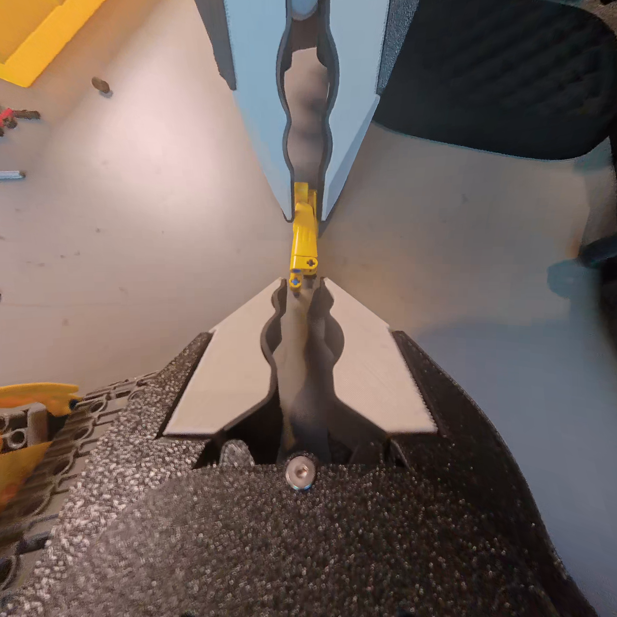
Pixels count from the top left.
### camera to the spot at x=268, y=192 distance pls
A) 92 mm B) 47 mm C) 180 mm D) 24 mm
C

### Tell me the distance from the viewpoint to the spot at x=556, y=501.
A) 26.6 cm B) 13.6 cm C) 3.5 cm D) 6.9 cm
B

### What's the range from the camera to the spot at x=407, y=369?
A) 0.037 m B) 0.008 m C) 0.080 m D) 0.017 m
C

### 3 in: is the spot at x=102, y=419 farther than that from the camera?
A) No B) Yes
B

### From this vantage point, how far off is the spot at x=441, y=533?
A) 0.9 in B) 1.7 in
B

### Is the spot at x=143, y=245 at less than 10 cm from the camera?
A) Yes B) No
B

